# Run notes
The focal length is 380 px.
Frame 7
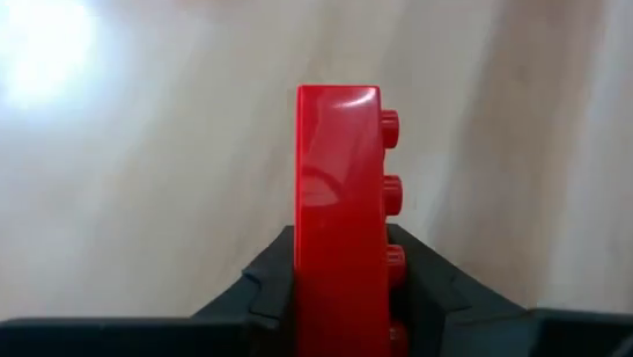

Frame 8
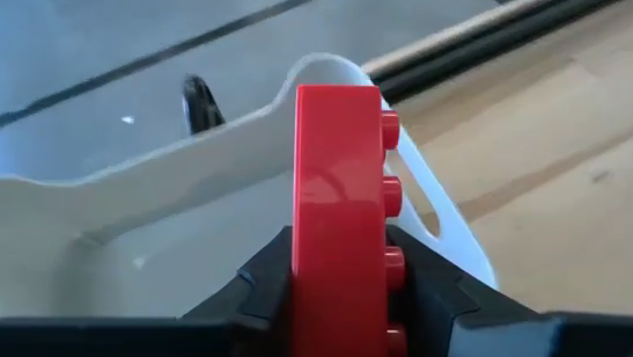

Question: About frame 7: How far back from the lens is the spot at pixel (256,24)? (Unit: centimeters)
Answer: Approx. 19.2 centimeters

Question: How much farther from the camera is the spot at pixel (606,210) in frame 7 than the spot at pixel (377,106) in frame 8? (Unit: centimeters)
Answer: 5.8 centimeters

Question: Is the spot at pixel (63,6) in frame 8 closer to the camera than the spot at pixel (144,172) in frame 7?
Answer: No

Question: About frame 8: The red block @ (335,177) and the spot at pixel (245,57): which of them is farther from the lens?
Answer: The spot at pixel (245,57)

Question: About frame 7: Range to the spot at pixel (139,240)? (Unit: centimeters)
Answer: Approx. 15.8 centimeters

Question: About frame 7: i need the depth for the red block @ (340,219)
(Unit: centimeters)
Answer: Approx. 8.2 centimeters

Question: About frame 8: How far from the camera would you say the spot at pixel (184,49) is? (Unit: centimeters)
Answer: Approx. 136.4 centimeters

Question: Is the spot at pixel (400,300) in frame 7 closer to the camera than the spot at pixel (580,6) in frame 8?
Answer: Yes

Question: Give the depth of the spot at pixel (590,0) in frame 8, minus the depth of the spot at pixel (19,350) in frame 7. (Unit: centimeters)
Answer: 25.4 centimeters

